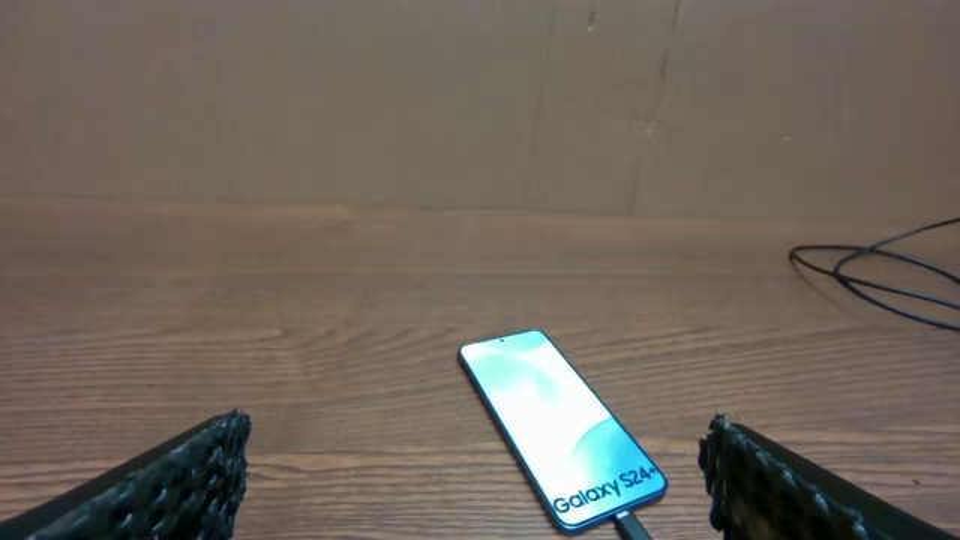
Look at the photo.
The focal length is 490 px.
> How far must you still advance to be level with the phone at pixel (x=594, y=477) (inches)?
5.0 in
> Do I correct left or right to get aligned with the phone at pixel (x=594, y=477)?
right
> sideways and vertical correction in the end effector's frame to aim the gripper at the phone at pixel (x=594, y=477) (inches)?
right by 2.6 in, down by 6.2 in
